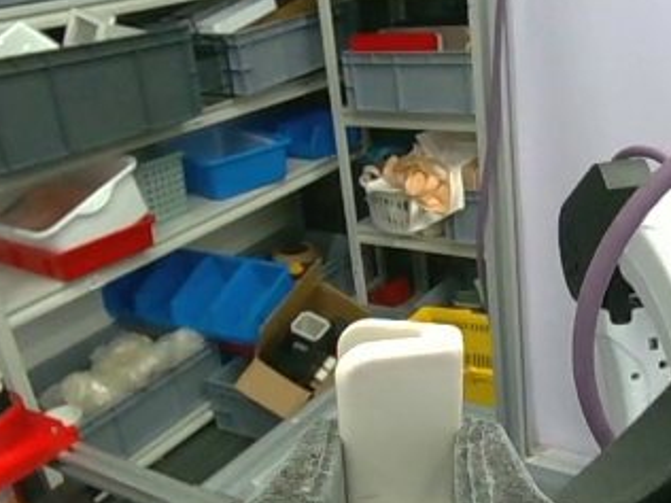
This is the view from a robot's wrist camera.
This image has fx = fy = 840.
- depth of the point at (347, 440)
Tell me briefly.
- It's about 0.14 m away.
- Can you tell how far the point at (166, 56) is from the camera? Tell me briefly.
- Somewhere near 2.08 m.
- What's the camera's distance to the point at (421, 215)? Tell me briefly.
- Roughly 2.56 m.
- How far are the point at (160, 164) and the point at (347, 440) from each other? Tell me briefly.
- That's roughly 2.18 m.
- what is distance of the point at (219, 304) to the camera
Tell me briefly.
- Its depth is about 2.30 m.
- The point at (366, 374) — depth? Tell me briefly.
- That's 0.13 m.
- How far is the point at (160, 164) from me, looking through this camera? Tell me briefly.
- Estimated at 2.26 m.
- Estimate the camera's range to the point at (236, 245). Tell me briefly.
- The camera is 2.71 m from the point at (236, 245).
